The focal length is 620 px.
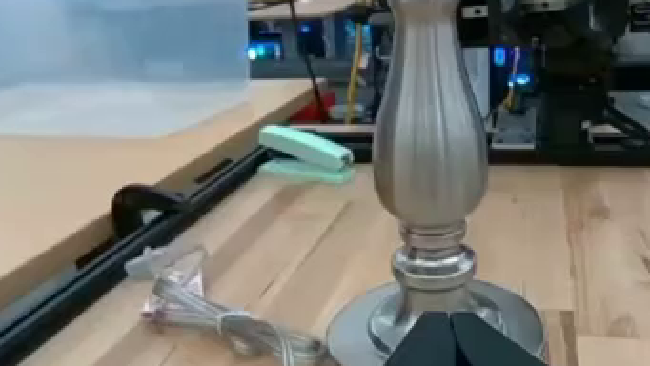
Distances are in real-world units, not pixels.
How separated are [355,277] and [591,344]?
184 millimetres

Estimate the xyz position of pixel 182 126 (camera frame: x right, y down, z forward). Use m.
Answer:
(-0.193, -0.076, 0.895)

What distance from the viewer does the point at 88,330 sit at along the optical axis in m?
0.449

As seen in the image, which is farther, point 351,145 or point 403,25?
point 351,145

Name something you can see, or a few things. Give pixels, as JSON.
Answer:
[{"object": "cord", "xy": [216, 321]}]

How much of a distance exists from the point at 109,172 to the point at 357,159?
0.283 m

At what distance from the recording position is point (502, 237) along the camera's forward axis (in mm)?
525

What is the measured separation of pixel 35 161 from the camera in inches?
31.87

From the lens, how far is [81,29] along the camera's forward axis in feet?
2.781

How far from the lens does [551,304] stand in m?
0.417

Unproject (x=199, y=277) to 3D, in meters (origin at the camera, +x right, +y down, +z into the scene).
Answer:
(-0.094, 0.073, 0.485)

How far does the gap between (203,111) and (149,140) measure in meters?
0.110

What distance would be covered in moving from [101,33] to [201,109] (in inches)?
6.67

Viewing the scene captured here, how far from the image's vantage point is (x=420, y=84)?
28.0 cm

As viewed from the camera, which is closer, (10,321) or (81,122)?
(10,321)

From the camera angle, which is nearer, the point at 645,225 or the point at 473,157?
the point at 473,157

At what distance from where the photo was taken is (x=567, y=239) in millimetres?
511

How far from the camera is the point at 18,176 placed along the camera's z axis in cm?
75.3
